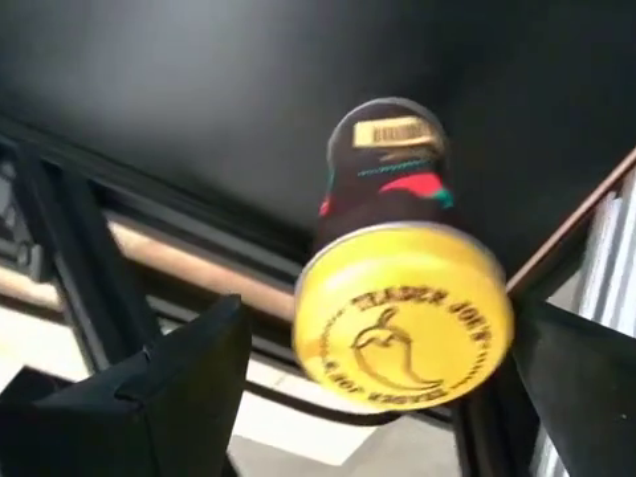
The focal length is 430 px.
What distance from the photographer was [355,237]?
91mm

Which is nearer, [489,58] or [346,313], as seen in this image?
[346,313]

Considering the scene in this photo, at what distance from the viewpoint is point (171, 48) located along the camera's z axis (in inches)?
6.57

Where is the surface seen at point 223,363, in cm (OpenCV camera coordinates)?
(-1.8, 2.5, 8.5)

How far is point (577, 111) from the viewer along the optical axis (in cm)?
16.1

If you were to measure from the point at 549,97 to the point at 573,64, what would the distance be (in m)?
0.013

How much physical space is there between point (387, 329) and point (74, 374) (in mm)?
253

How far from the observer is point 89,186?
7.38 inches

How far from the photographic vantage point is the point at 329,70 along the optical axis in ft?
0.538

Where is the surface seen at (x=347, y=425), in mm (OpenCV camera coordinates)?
(18, 115, 261)

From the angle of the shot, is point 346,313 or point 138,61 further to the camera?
point 138,61

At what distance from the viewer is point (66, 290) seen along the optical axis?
15.2cm

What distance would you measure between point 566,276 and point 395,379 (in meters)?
0.144

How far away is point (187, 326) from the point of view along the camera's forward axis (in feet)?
0.283

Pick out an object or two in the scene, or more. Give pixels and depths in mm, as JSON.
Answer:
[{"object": "yellow-lidded jar", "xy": [396, 298], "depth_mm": 86}]

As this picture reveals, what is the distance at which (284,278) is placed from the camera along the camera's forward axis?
0.675 ft

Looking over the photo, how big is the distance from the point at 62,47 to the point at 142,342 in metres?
0.119

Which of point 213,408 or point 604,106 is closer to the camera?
point 213,408
